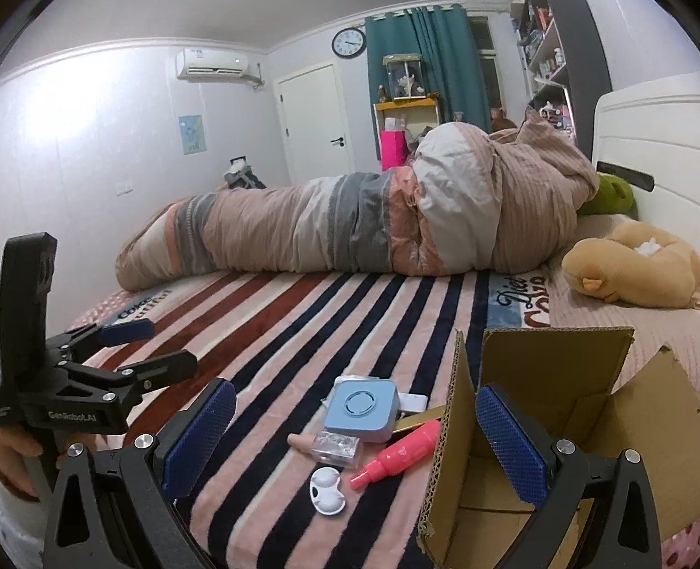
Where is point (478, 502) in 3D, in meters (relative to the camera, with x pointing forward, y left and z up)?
(0.202, -0.129, -0.215)

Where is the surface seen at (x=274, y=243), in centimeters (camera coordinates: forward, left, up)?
(73.0, 19.7, 10.8)

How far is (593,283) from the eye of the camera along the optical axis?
320 mm

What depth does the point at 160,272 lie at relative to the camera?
84.7cm

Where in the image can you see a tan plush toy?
(636, 268)

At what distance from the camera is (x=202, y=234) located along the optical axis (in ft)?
2.612

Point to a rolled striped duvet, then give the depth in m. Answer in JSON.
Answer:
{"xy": [354, 226], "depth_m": 0.662}

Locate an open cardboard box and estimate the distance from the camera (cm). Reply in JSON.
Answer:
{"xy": [562, 425], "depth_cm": 18.7}

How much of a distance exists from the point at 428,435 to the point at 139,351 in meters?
0.631

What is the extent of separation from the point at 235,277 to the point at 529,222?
0.807 m

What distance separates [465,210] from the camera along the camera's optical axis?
52.5 centimetres

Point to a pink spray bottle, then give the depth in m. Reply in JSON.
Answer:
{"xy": [396, 458], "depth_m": 0.253}

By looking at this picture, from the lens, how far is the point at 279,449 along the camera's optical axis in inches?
11.86

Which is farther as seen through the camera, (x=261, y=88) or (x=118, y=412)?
(x=261, y=88)

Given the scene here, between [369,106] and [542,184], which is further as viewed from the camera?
[369,106]

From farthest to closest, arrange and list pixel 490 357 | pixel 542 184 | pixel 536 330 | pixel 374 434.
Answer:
pixel 542 184
pixel 374 434
pixel 490 357
pixel 536 330

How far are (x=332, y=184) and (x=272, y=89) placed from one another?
3334 mm

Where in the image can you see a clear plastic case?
(338,446)

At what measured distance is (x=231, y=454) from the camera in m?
0.294

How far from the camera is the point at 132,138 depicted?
166.6 centimetres

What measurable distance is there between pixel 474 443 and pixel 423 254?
45.9 cm

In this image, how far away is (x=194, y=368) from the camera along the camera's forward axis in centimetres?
15.7
